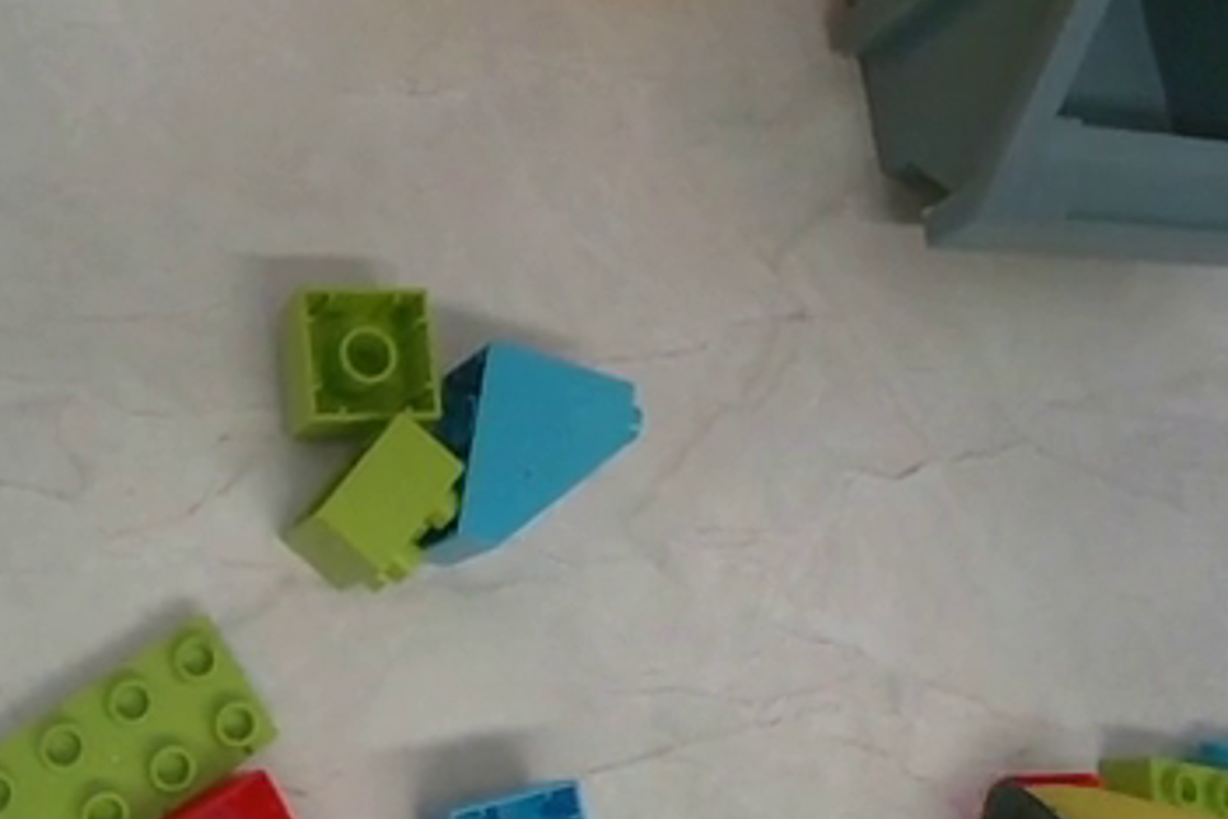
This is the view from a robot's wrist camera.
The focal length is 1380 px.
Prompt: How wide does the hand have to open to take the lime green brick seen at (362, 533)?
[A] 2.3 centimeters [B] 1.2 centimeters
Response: [A] 2.3 centimeters

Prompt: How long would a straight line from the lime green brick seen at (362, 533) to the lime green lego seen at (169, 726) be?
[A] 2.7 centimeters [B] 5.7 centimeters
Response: [B] 5.7 centimeters

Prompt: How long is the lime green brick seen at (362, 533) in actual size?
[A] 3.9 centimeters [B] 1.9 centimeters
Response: [A] 3.9 centimeters

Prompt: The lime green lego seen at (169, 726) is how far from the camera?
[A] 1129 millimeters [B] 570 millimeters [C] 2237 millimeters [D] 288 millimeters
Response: [D] 288 millimeters

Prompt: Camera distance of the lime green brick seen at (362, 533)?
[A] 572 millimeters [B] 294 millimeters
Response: [B] 294 millimeters

